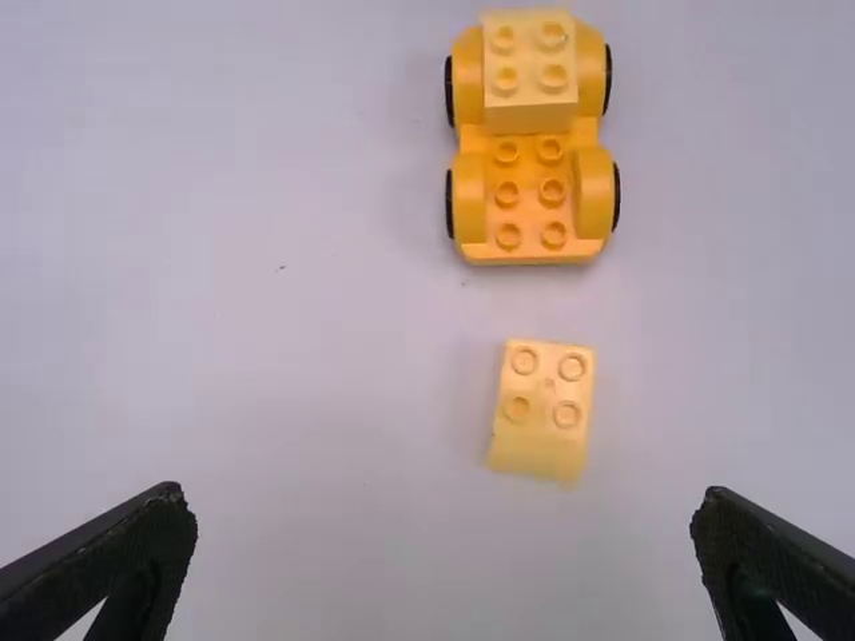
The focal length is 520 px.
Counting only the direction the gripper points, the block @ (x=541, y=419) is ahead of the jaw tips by 7.2 centimetres.
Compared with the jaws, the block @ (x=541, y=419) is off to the right.
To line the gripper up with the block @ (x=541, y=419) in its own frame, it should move 3.4 centimetres right and 3.2 centimetres down.
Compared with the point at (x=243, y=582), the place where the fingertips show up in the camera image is higher.
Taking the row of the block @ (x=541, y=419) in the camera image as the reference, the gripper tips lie below it.
